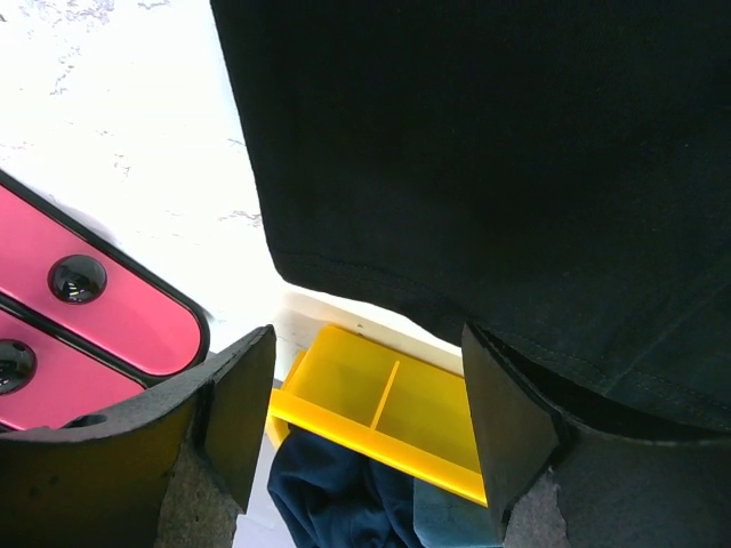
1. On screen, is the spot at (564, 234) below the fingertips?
no
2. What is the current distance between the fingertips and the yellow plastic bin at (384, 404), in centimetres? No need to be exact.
10
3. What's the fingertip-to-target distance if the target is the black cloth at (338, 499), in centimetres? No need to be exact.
14
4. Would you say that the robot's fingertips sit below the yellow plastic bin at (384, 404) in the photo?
no
